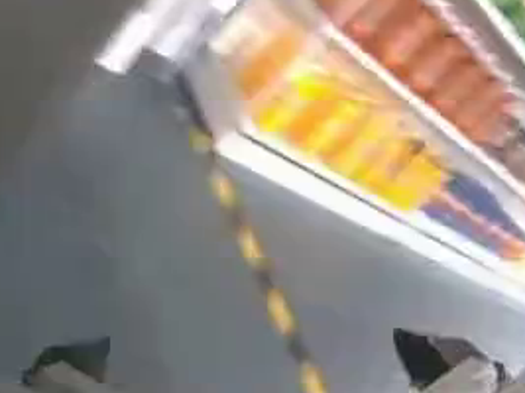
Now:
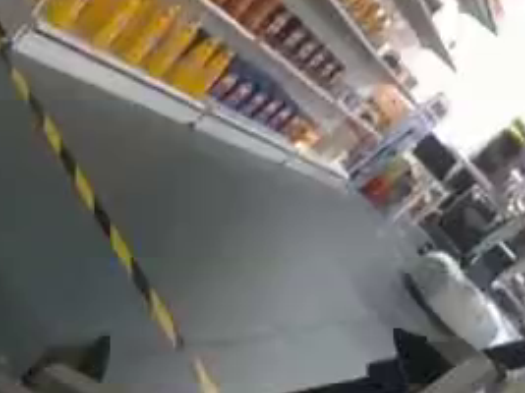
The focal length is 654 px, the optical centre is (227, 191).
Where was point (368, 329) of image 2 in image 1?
out of view
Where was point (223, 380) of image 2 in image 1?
out of view
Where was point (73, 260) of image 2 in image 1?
out of view
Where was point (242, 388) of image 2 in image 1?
out of view
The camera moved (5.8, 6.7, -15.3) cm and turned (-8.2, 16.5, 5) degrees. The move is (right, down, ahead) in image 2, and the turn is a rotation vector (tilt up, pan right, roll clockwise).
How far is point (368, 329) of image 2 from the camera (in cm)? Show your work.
In image 1: out of view, so can't triangulate
Estimated depth ≈ 250.7 cm
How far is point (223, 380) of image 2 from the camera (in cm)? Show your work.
In image 1: out of view, so can't triangulate
Estimated depth ≈ 136.4 cm
